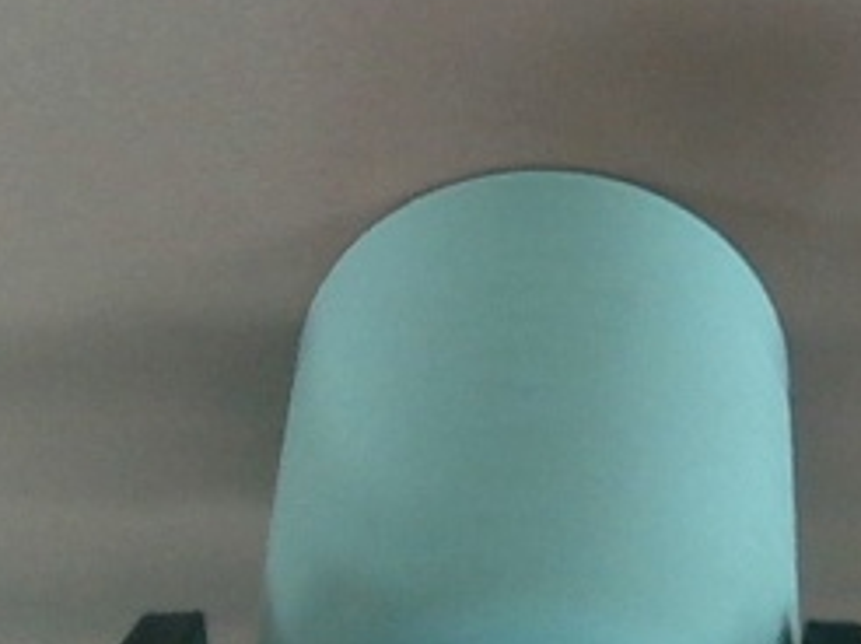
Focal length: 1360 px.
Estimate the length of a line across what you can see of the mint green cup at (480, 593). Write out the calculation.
Real size ≈ 5.7 cm
Opposite edges: (267, 593), (796, 593)
Size in the image = 796 - 267 = 529 px
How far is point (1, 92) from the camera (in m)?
0.187
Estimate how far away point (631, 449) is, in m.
0.148
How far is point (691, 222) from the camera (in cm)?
19.3
